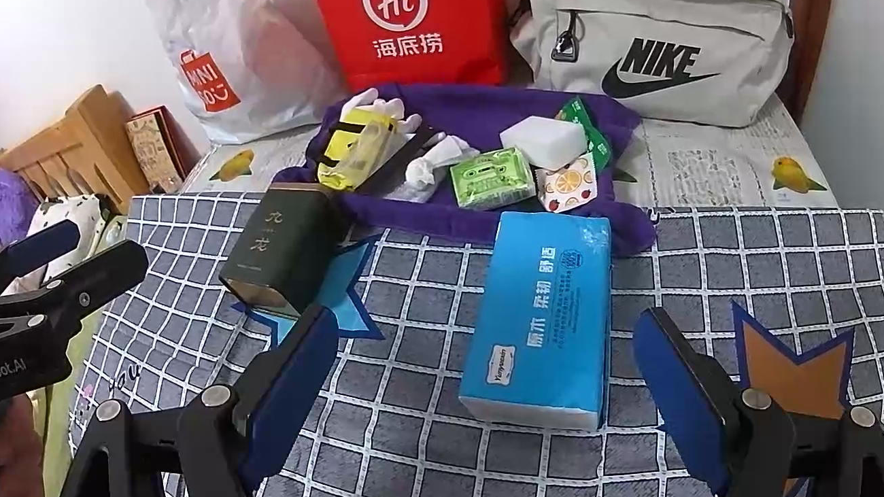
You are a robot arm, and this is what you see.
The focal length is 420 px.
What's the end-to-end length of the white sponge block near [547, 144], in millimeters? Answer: 94 millimeters
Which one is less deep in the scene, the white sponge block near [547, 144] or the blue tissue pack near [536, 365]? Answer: the blue tissue pack
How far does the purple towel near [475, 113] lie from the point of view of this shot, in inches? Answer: 20.5 inches
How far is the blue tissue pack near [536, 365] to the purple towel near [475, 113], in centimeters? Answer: 35.2 centimeters
